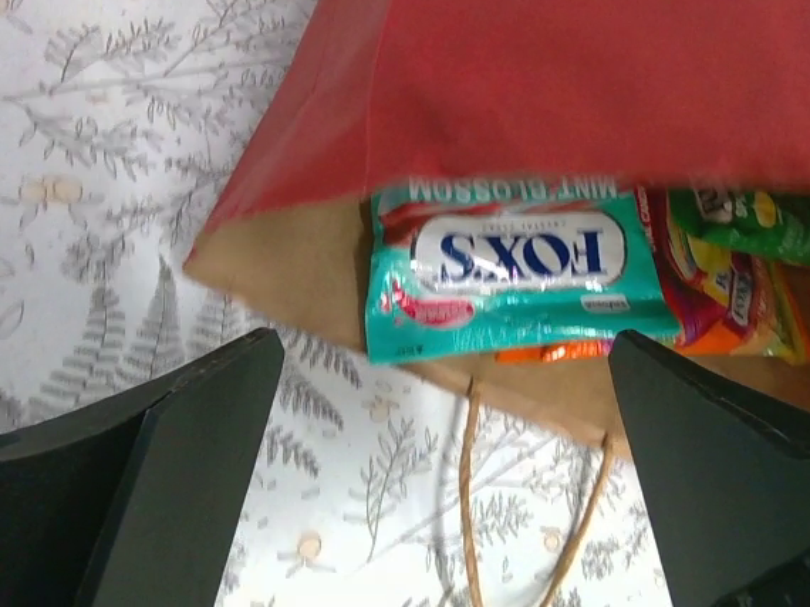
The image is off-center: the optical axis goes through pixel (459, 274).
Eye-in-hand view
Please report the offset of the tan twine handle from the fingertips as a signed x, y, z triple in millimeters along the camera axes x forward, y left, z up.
(98, -54, -106)

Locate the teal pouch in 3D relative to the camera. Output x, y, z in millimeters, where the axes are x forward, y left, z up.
(224, -12, 4)

